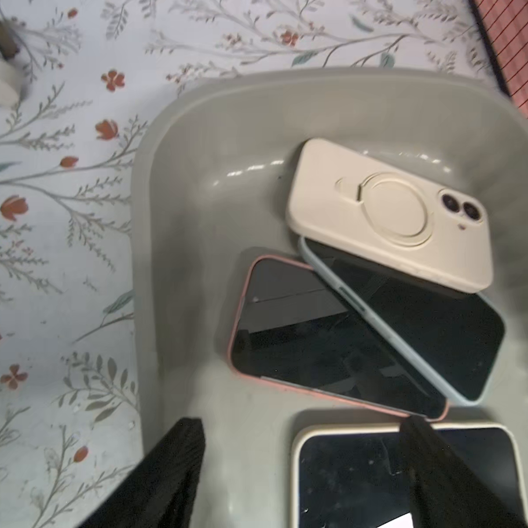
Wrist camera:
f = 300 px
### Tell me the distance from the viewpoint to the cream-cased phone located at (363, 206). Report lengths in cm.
Roughly 19.8 cm from the viewpoint.

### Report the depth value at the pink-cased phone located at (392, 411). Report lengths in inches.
7.4 in from the camera.

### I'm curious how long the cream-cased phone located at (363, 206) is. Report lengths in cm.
I make the cream-cased phone located at (363, 206) about 14.9 cm.

